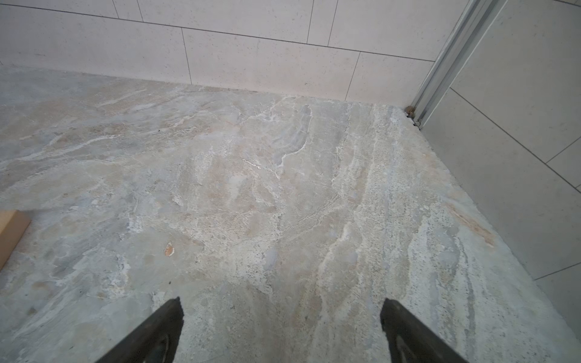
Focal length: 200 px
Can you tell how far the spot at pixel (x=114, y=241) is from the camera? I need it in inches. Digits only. 6.9
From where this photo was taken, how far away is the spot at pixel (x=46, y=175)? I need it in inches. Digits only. 8.3
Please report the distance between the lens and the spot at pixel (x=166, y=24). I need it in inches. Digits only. 13.3
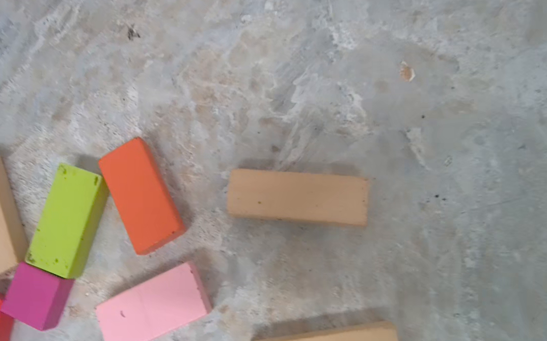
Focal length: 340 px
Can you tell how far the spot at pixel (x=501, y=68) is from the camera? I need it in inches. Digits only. 8.8
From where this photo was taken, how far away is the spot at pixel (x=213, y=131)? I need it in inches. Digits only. 8.4
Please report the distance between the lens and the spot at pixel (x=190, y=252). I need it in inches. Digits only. 7.7
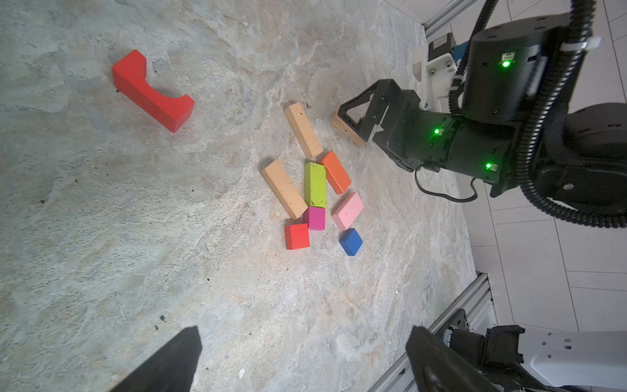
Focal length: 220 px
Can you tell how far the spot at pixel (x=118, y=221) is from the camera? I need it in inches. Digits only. 7.7
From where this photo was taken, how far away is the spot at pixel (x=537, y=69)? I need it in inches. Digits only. 7.0
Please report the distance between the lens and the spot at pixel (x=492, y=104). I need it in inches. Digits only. 7.8
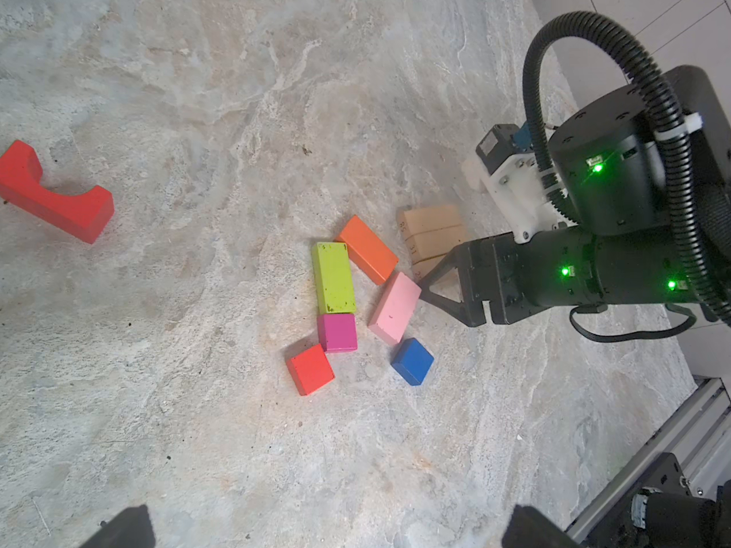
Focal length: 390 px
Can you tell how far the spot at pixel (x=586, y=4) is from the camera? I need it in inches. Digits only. 27.9
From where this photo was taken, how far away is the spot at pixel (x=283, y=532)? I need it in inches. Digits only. 10.6
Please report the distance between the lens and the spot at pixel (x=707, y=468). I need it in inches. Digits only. 22.6
